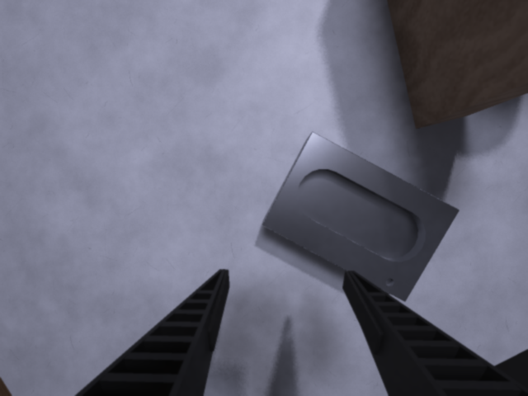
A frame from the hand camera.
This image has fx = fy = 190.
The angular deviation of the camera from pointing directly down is 3°.
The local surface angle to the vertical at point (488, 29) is 0°.
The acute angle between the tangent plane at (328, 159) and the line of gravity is 90°.
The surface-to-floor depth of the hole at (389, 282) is 3mm.
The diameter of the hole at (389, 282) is 6mm.
